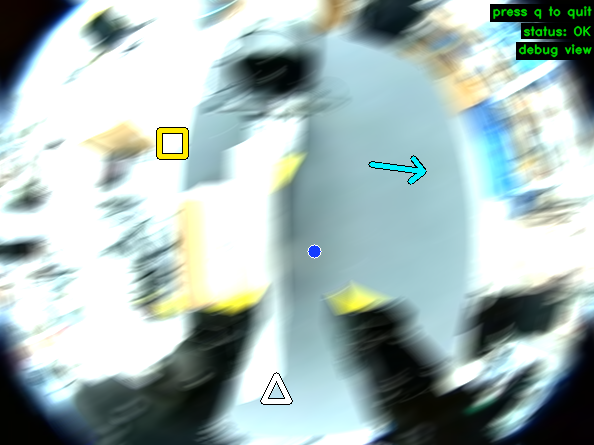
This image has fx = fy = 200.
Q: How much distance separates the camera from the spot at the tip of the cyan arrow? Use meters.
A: 0.34 m
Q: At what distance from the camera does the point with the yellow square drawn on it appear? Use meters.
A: 0.99 m
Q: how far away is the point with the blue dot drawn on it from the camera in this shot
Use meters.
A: 0.31 m
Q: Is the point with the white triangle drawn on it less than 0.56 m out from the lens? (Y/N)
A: Y
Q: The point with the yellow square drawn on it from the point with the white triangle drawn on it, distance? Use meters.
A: 1.35 m
